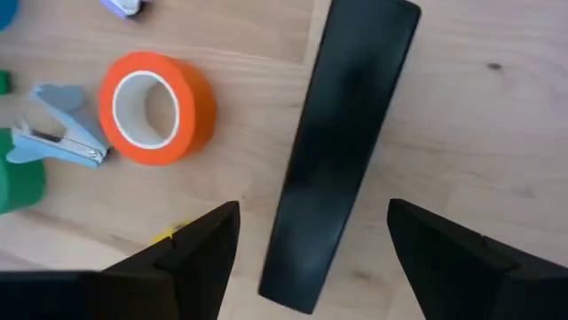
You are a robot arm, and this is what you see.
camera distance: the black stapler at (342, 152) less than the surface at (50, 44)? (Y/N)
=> Y
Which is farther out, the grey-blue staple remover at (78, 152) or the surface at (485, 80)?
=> The grey-blue staple remover at (78, 152) is the farther one.
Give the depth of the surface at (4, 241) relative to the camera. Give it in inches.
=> Somewhere near 9.6 in.
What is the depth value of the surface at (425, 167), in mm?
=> 152 mm or so.
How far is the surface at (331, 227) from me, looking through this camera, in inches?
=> Around 4.8 in.
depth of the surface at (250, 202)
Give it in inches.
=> 7.1 in from the camera.
